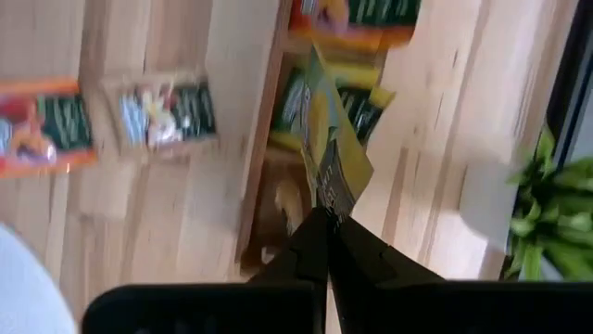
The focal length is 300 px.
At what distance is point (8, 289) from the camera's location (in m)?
0.234

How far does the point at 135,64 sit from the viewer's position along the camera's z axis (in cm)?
22.6

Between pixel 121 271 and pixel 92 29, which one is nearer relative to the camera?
pixel 92 29

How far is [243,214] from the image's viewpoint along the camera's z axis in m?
0.257

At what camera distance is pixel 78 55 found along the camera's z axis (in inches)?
8.64

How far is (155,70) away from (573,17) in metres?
0.373

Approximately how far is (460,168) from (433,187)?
3.3cm

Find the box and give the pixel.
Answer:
(262,148)

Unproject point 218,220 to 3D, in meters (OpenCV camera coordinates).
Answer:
(-0.072, 0.046, 0.254)

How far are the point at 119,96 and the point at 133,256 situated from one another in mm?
130

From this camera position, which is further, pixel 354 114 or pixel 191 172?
pixel 191 172

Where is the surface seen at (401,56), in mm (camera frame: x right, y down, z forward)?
(85, -95, 258)

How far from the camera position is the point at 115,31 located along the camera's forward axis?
8.69 inches

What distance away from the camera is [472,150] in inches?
11.10

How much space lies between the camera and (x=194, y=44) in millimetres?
231

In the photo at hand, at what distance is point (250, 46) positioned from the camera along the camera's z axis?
0.238 meters

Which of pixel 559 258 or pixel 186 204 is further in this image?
pixel 186 204

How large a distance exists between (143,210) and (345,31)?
206 millimetres
